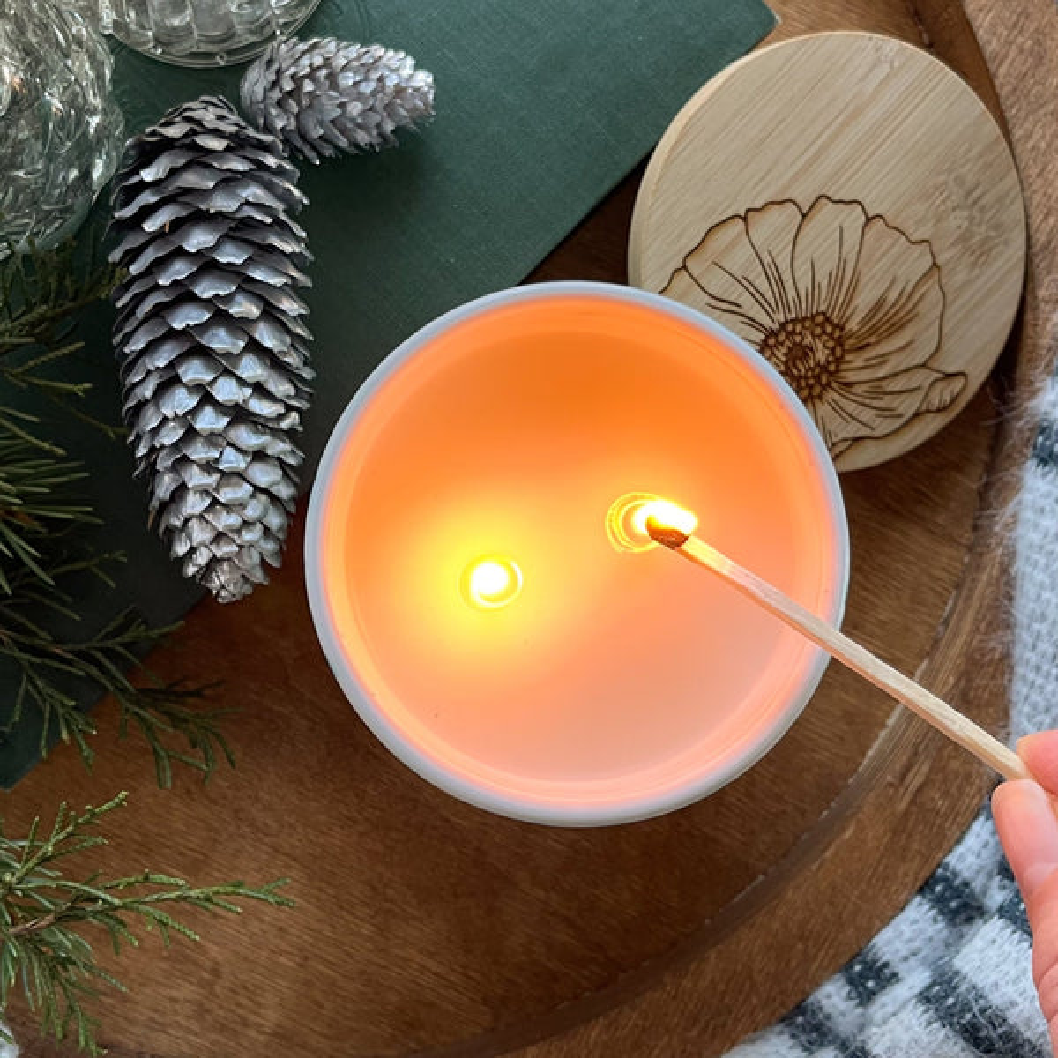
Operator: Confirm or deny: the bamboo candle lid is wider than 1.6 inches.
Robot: Yes
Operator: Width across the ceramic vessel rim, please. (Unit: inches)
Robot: Probably around 3.5 inches.
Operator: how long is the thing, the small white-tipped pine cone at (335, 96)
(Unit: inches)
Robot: I make the small white-tipped pine cone at (335, 96) about 1.4 inches.
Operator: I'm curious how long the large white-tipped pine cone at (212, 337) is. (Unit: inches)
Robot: That's around 3.5 inches.
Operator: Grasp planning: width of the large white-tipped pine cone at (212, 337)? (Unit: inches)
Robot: That'd be about 1.4 inches.
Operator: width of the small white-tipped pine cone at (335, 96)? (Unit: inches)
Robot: About 0.9 inches, judging by the image.
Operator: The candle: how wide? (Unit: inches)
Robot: Around 3.7 inches, I'd say.
